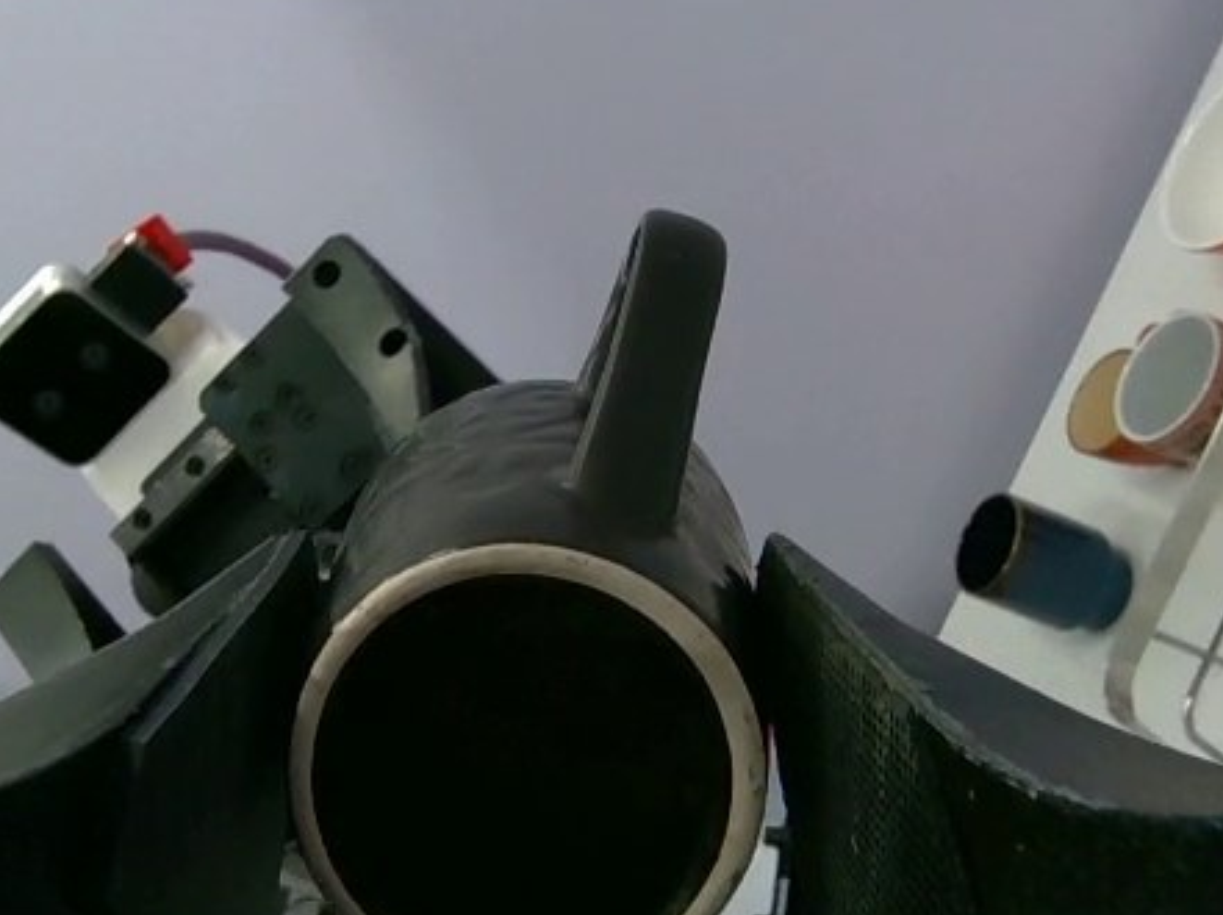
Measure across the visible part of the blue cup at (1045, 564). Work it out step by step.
True size ≈ 5.7 cm
Endpoints: (1026, 613), (1063, 521)
Size in the image = sqrt((1063 - 1026)^2 + (613 - 521)^2) = 99 px
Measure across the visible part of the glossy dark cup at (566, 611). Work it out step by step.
True size ≈ 4.4 cm
Endpoints: (331, 632), (740, 597)
Size in the image = sqrt((740 - 331)^2 + (632 - 597)^2) = 410 px
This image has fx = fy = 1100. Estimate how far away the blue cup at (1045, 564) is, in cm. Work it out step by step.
Depth = focal length * true size / size in the image = 1100 * 5.7 / 99 = 63.3 cm
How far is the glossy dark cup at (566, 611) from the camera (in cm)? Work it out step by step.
Depth = focal length * true size / size in the image = 1100 * 4.4 / 410 = 11.8 cm
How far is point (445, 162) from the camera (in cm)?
78.5
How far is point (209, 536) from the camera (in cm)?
28.4
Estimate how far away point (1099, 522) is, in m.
0.668
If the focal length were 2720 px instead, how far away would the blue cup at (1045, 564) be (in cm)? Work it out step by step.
Depth = focal length * true size / size in the image = 2720 * 5.7 / 99 = 156.6 cm
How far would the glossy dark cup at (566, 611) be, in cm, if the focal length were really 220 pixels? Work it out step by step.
Depth = focal length * true size / size in the image = 220 * 4.4 / 410 = 2.4 cm
